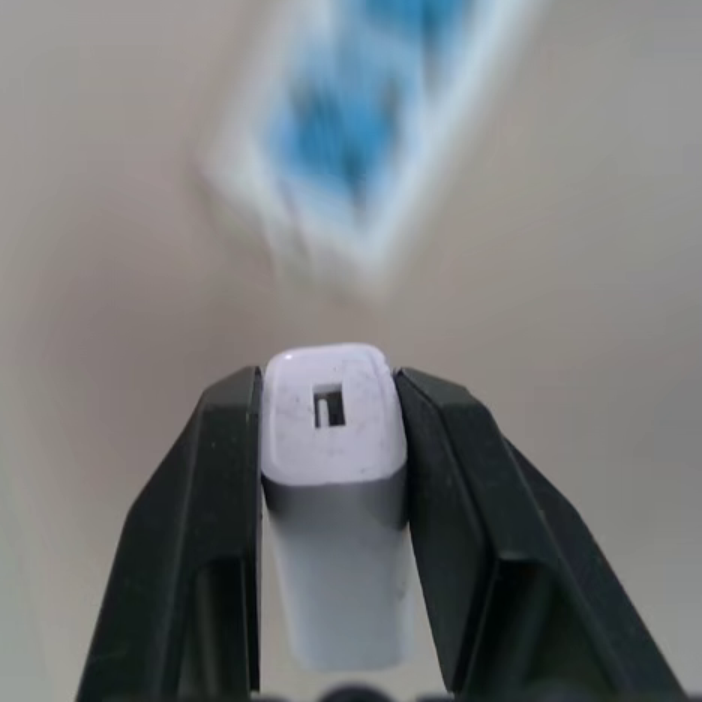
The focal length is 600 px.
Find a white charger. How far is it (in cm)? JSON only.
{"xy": [332, 423], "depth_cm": 9.4}
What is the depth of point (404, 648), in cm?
10.8
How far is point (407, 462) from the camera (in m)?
0.088
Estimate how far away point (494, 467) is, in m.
0.071
